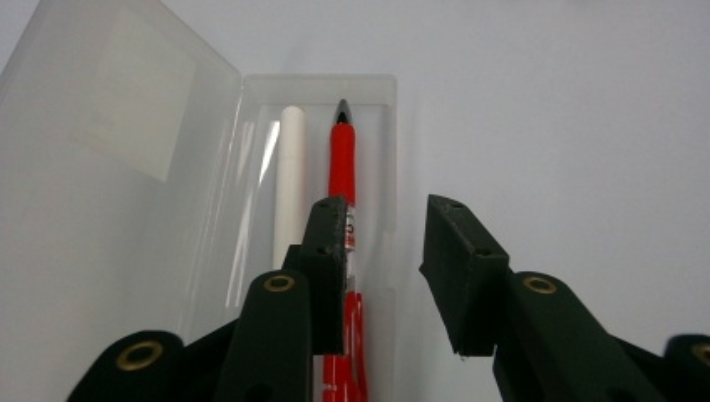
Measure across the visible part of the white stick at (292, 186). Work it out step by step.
True size ≈ 1.2 cm
Edges: (277, 186), (304, 187)
Apparent size = √((304 − 277)² + (187 − 186)²) = 27 px
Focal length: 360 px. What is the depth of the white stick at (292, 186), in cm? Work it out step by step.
Distance from the camera = focal length × true size / apparent size = 360 × 1.2 / 27 = 16.0 cm
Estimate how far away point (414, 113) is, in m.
0.180
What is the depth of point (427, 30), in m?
0.199
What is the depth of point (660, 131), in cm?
16.7
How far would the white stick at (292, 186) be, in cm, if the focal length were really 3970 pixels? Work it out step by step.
Distance from the camera = focal length × true size / apparent size = 3970 × 1.2 / 27 = 176.4 cm
